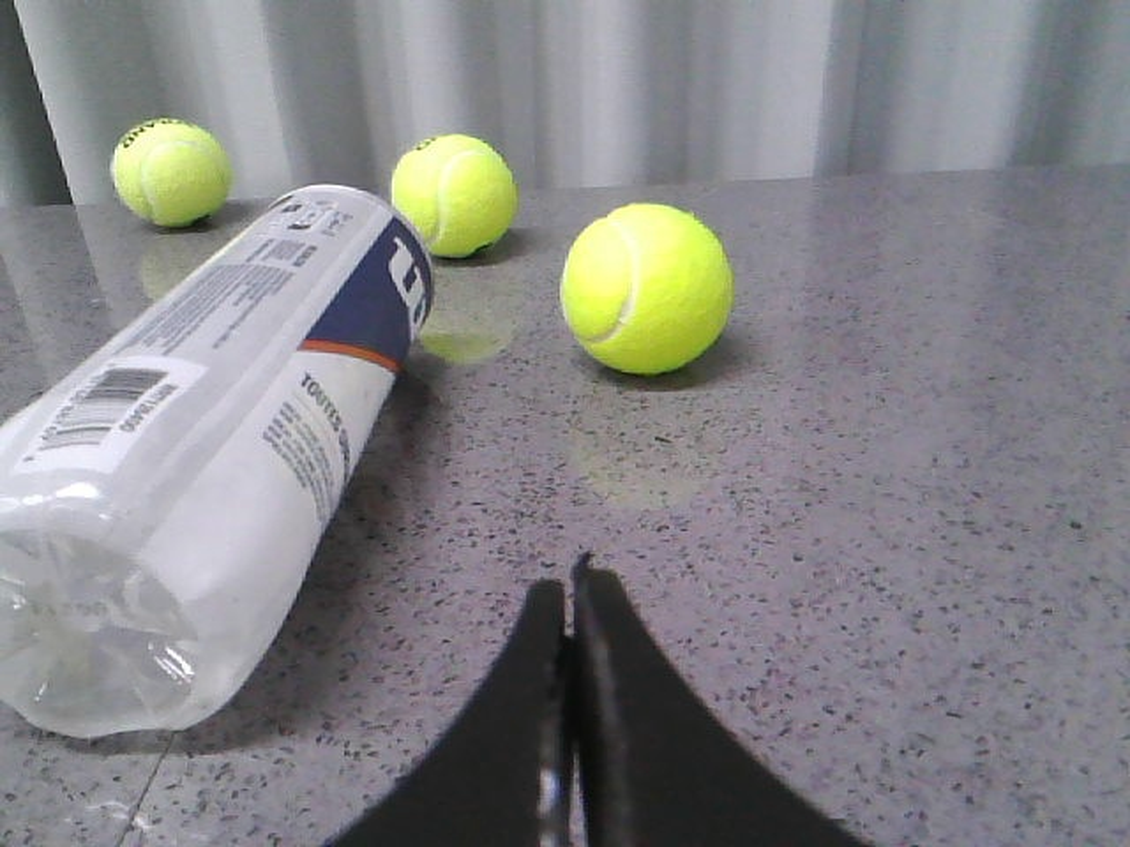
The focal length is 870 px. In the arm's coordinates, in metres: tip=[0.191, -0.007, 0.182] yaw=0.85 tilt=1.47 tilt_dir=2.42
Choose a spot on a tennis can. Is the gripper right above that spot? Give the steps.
Tennis can: at (219, 434)
Spot straight below the gripper: below the image
Offset right in the image ~ -0.078 m
Offset up in the image ~ 0.077 m
Image right, in the arm's axes = (cos(yaw), sin(yaw)) = (cos(0.85), sin(0.85)) = (0.660, 0.751)
Image up, in the arm's axes = (-sin(yaw), cos(yaw)) = (-0.751, 0.660)
Move = offset right * image right + offset up * image up = -0.078 * (0.660, 0.751) + 0.077 * (-0.751, 0.660) = (-0.109, -0.008) m
New position = tip + move = (0.191, -0.007) + (-0.109, -0.008) = (0.082, -0.015) m
Length of the move = sqrt((-0.109)**2 + (-0.008)**2) = 0.109 m
Lined up (within 0.02 m)? 0.109 >= 0.02, so no
